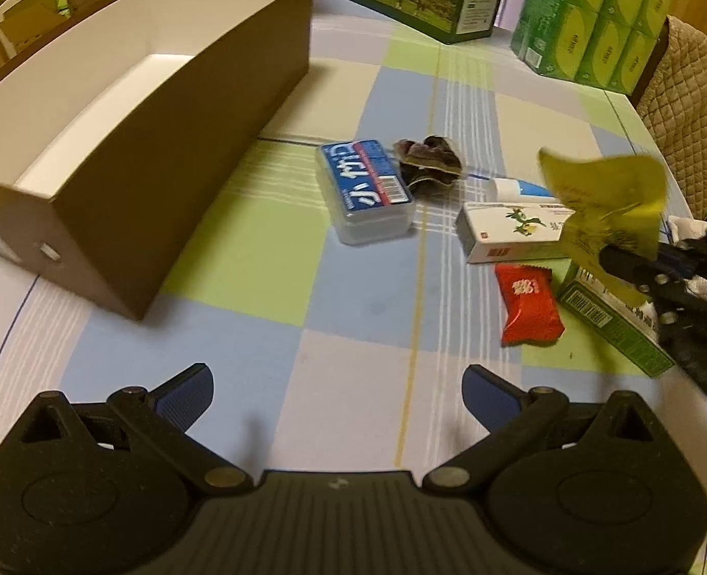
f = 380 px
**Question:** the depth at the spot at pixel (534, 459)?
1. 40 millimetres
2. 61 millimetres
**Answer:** 2

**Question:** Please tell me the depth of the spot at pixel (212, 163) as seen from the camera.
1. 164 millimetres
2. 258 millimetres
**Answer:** 2

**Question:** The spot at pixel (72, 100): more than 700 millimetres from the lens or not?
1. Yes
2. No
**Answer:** 2

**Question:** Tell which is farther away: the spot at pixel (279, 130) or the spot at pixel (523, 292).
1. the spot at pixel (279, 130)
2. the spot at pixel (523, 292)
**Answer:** 1

